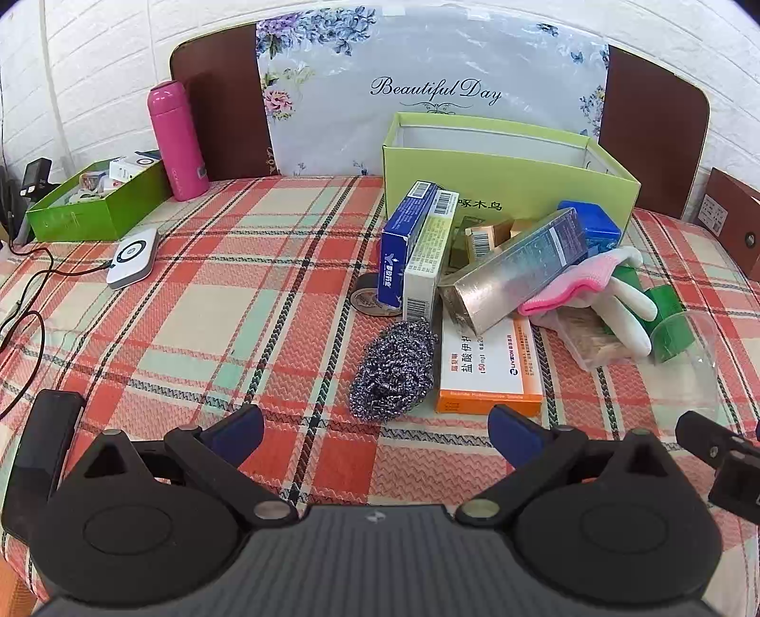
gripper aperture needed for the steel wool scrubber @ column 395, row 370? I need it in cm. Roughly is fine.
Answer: About 4 cm.
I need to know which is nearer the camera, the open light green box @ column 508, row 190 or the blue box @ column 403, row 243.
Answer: The blue box.
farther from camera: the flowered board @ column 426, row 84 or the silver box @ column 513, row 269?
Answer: The flowered board.
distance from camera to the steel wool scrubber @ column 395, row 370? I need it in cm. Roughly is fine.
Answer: About 20 cm.
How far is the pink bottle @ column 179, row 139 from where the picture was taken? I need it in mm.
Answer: About 411 mm.
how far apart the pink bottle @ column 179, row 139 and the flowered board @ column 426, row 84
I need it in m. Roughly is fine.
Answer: About 0.36 m.
